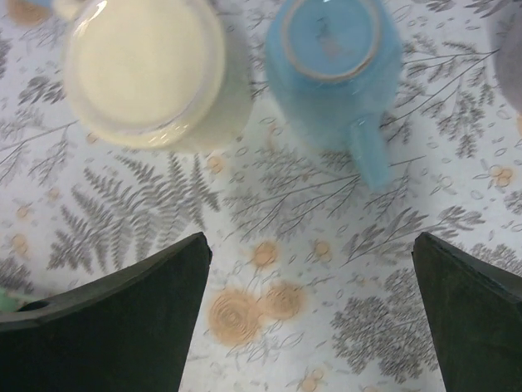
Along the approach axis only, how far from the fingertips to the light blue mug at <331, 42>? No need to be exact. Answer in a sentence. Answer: Moving straight along its axis, the tool tip reaches the level of the light blue mug at <331, 42> after 8 cm.
